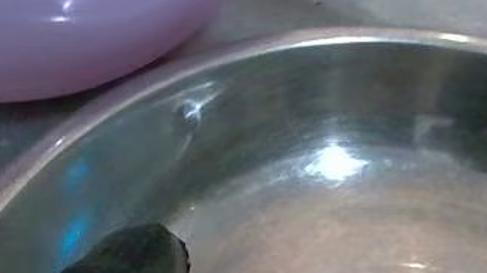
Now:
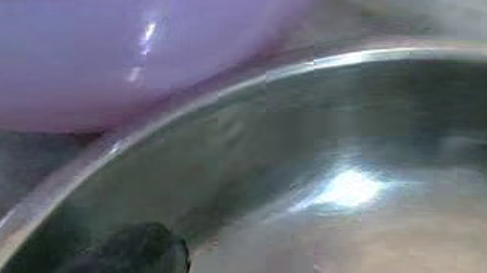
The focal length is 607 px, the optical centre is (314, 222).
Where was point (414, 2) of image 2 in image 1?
out of view
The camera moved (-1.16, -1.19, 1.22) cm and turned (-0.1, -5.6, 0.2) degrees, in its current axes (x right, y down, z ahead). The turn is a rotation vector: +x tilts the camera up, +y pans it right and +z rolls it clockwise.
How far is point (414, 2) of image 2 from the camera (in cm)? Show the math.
In image 1: out of view, so can't triangulate
Estimated depth ≈ 17.6 cm
